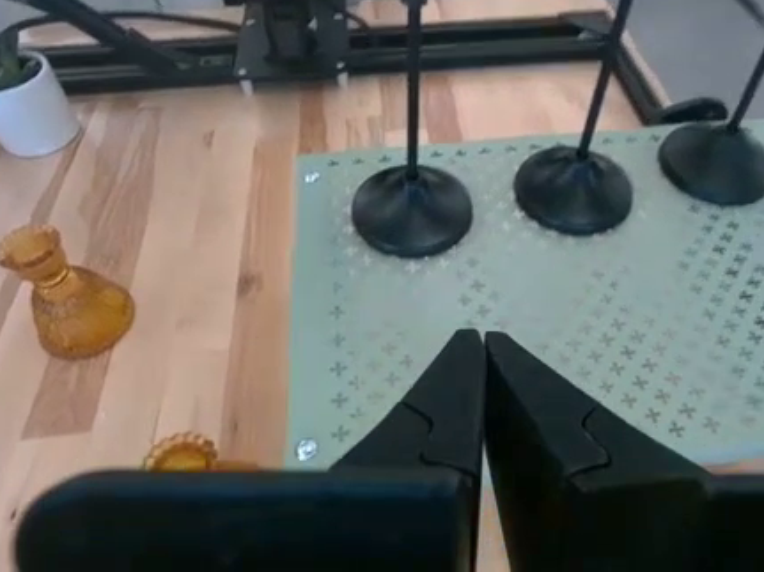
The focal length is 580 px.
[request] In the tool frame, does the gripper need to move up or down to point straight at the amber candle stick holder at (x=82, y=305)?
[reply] down
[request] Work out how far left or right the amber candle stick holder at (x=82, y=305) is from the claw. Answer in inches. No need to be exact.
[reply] left 10
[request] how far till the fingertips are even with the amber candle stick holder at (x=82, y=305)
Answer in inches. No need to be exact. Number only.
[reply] 11
